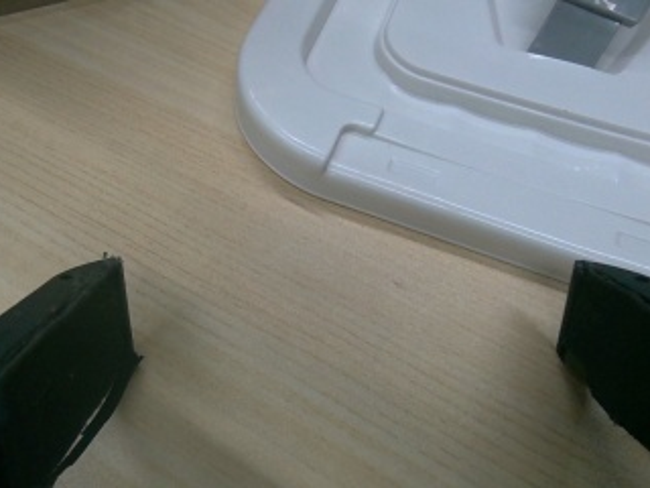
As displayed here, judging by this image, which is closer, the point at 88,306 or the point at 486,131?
the point at 88,306

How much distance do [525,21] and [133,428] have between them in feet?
0.49

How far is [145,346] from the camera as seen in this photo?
0.10m

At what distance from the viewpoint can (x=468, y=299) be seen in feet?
0.34

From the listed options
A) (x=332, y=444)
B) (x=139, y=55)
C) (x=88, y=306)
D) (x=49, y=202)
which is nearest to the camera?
(x=88, y=306)

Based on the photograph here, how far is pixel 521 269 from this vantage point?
0.11 metres

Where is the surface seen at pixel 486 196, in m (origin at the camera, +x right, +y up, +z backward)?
(0.038, 0.011, -0.105)

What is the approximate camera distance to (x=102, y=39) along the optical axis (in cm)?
14.0

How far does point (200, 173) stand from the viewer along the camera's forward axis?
117 millimetres

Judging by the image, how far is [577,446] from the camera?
9.0 centimetres

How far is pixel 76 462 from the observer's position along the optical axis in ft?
0.27

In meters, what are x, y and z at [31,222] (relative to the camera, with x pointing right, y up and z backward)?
(-0.074, 0.005, -0.108)

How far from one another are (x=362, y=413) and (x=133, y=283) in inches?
2.34

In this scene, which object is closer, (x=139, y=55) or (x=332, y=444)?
(x=332, y=444)

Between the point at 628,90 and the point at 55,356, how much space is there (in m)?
0.14

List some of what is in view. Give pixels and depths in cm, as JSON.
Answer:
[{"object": "white lid", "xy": [486, 153], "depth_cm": 11.3}]

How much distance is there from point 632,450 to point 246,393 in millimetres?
78

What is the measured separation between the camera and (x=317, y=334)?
0.10 metres
